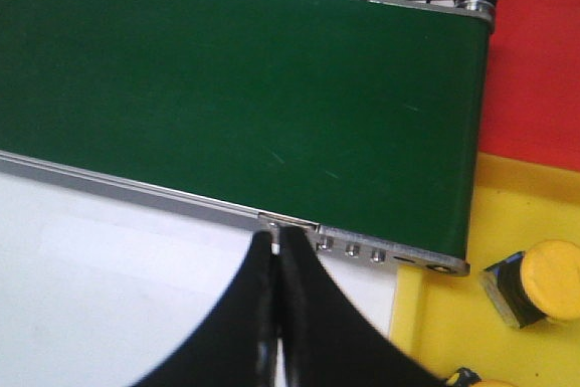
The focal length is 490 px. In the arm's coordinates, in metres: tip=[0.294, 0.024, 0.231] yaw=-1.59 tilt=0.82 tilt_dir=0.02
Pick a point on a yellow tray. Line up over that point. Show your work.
Yellow tray: pixel (445, 324)
Spot straight below the gripper: (300, 327)
Gap right in the image ≈ 0.088 m
Gap up in the image ≈ 0.007 m
Image right, in the arm's axes = (cos(yaw), sin(yaw)) = (cos(-1.59), sin(-1.59)) = (-0.019, -1.000)
Image up, in the arm's axes = (-sin(yaw), cos(yaw)) = (1.000, -0.019)
Move = gap right · image right + gap up · image up = 0.088 · (-0.019, -1.000) + 0.007 · (1.000, -0.019) = (0.005, -0.088) m
New position = tip + move = (0.294, 0.024) + (0.005, -0.088) = (0.299, -0.064) m
Length of the move = √(0.005² + (-0.088)²) = 0.088 m
Lined up to begin with (within 0.02 m)? 0.088 ≥ 0.02, so no
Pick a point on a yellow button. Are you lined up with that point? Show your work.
Yellow button: pixel (560, 271)
Spot straight below the gripper: (300, 327)
Gap right in the image ≈ 0.128 m
Gap up in the image ≈ 0.022 m
Image right, in the arm's axes = (cos(yaw), sin(yaw)) = (cos(-1.59), sin(-1.59)) = (-0.019, -1.000)
Image up, in the arm's axes = (-sin(yaw), cos(yaw)) = (1.000, -0.019)
Move = gap right · image right + gap up · image up = 0.128 · (-0.019, -1.000) + 0.022 · (1.000, -0.019) = (0.020, -0.128) m
New position = tip + move = (0.294, 0.024) + (0.020, -0.128) = (0.314, -0.104) m
Length of the move = √(0.020² + (-0.128)²) = 0.130 m
Lined up (within 0.02 m)? 0.130 ≥ 0.02, so no
